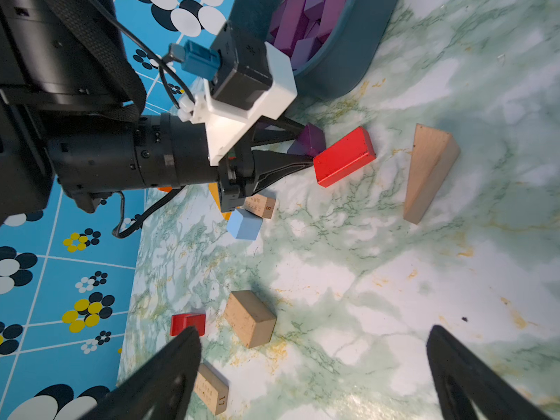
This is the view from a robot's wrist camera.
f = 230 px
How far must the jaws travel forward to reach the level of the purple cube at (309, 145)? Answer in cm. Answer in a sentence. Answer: Along where the gripper points, the separation between its tips and the purple cube at (309, 145) is 18.7 cm.
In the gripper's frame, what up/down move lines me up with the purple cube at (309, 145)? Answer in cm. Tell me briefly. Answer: You'd move 3.0 cm up.
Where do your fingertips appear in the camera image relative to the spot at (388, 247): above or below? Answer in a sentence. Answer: In the camera image, the fingertips are below the spot at (388, 247).
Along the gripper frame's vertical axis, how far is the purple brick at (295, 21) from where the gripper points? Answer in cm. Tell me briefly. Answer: It's 14.2 cm up in the gripper's frame.
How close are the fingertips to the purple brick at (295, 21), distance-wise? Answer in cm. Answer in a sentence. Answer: Measured at the fingertips, my distance to the purple brick at (295, 21) is 29.1 cm.
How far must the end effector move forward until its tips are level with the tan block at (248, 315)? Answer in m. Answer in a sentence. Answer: The along-axis distance from the fingertips to the tan block at (248, 315) works out to 0.108 m.
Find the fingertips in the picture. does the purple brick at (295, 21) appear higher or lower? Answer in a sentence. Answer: In the picture, the purple brick at (295, 21) appears higher than the fingertips.
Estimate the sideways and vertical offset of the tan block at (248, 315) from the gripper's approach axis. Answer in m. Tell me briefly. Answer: Move the gripper 0.062 m left and 0.117 m down.
